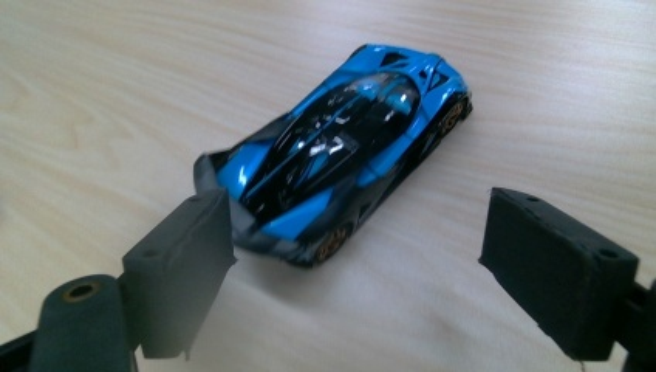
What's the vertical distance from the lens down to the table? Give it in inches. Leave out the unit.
5.9

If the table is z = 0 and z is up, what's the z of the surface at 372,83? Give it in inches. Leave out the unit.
1.4

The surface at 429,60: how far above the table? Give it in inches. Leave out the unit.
1.1

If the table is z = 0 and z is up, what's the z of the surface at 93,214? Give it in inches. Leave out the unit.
0.0

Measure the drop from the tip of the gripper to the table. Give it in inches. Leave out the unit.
1.9

